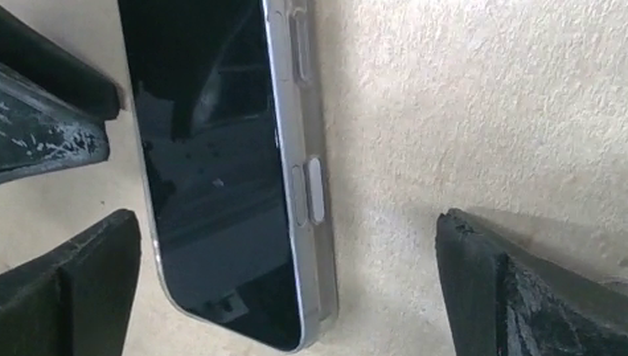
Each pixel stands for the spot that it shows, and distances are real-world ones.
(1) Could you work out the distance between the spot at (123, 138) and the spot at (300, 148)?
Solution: 0.097 metres
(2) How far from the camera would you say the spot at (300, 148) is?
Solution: 0.162 metres
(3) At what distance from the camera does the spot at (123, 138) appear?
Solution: 0.226 metres
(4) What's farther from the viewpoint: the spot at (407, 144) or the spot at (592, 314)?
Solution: The spot at (407, 144)
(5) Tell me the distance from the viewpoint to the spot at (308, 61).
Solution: 0.161 metres
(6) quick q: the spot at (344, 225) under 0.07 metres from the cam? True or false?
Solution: False
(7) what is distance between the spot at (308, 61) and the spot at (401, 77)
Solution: 0.027 metres
